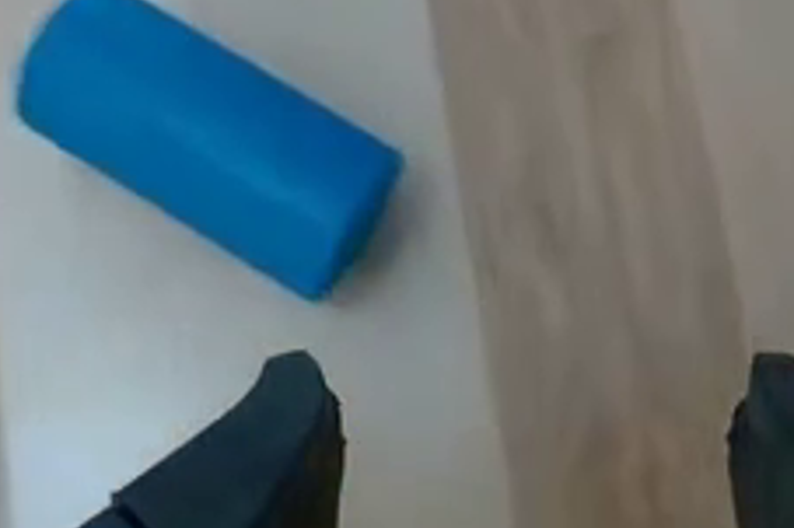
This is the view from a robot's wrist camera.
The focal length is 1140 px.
Q1. The blue cylinder located at <201, 134> — how wide is it in reality (cm)?
A1. 2.8

Q2. Looking at this picture, how long is the blue cylinder located at <201, 134> (cm)?
A2. 6.3

Q3. The blue cylinder located at <201, 134> — depth (cm)?
A3. 18.1

